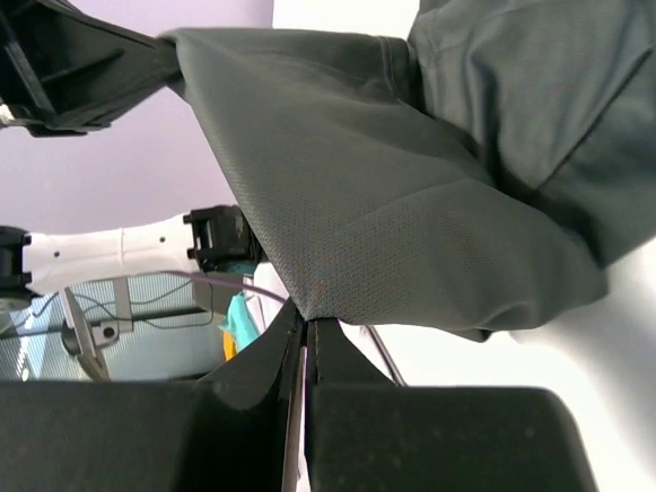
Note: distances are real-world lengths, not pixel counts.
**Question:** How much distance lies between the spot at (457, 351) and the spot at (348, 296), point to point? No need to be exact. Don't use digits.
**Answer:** two hundred ten millimetres

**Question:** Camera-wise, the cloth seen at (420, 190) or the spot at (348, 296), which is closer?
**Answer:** the spot at (348, 296)

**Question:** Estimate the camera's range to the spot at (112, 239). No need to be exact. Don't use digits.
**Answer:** five hundred thirty-seven millimetres

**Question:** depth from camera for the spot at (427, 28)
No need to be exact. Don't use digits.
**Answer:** two hundred seventy-six millimetres

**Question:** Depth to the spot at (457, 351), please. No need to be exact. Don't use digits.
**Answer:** three hundred sixteen millimetres

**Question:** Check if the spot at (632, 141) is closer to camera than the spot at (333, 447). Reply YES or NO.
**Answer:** NO

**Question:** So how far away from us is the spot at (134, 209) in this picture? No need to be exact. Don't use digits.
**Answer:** eight hundred fifty-five millimetres

